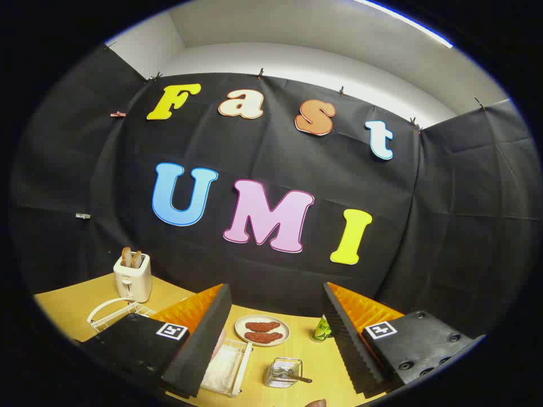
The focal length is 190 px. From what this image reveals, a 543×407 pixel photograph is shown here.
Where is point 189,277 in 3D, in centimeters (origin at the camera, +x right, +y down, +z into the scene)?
(-40.4, 40.7, 76.9)

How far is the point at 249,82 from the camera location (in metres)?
0.853

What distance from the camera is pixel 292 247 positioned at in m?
0.795

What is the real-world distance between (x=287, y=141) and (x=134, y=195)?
33.25 inches

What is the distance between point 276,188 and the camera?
810 mm

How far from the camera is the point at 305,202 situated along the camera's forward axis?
809 millimetres

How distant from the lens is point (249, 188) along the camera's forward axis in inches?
31.71

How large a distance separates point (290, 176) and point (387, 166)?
54.7 cm

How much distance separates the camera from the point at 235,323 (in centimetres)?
54.8

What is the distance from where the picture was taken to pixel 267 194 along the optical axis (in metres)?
0.808

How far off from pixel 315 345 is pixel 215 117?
4.058 feet

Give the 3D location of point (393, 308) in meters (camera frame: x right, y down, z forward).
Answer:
(0.671, 0.659, 0.690)

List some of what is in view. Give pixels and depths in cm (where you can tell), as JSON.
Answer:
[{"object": "toaster", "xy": [132, 277], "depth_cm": 45.5}, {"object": "wooden table", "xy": [71, 305]}]

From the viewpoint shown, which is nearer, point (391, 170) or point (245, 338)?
point (245, 338)

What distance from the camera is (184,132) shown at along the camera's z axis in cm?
81.9

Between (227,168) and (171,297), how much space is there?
707mm

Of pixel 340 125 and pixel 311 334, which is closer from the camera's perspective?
pixel 311 334
